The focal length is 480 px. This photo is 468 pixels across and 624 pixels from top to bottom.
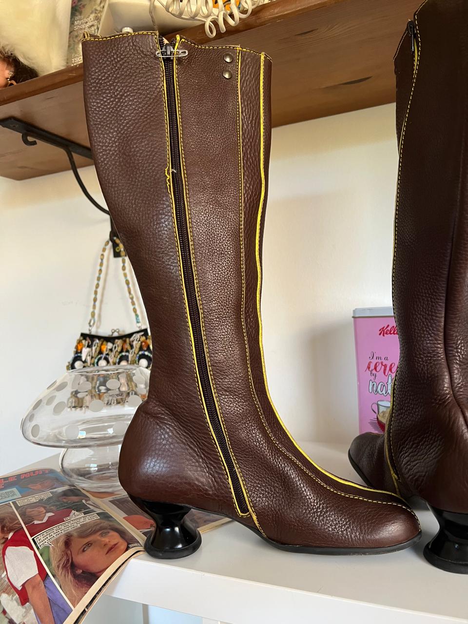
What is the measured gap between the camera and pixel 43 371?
1.06 m

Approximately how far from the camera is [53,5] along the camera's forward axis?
70cm

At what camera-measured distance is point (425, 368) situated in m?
0.42

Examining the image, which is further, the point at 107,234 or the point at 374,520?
the point at 107,234

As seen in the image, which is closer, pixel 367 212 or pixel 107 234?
pixel 367 212

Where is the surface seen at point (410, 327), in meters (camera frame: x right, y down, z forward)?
(0.16, 0.01, 0.44)

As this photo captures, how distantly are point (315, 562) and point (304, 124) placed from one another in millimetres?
707

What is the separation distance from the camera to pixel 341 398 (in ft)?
2.76

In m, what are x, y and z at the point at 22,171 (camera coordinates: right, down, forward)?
(-0.46, -0.30, 1.03)

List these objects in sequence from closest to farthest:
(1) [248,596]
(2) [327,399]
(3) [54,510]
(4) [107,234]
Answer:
(1) [248,596] → (3) [54,510] → (2) [327,399] → (4) [107,234]

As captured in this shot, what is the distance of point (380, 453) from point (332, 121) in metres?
0.58

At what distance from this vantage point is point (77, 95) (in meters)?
0.70

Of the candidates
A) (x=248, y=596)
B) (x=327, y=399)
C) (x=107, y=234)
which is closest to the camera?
(x=248, y=596)

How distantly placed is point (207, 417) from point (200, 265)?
0.46 feet

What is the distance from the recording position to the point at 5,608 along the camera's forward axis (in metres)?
0.41

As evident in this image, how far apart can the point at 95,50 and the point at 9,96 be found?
0.35m

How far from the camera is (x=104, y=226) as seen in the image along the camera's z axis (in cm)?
101

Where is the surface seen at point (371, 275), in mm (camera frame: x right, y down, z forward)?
(234, -63, 815)

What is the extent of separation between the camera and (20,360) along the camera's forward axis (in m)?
1.08

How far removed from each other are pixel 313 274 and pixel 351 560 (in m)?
0.53

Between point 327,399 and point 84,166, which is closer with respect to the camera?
point 327,399

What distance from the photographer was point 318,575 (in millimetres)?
398

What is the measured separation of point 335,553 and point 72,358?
73 cm
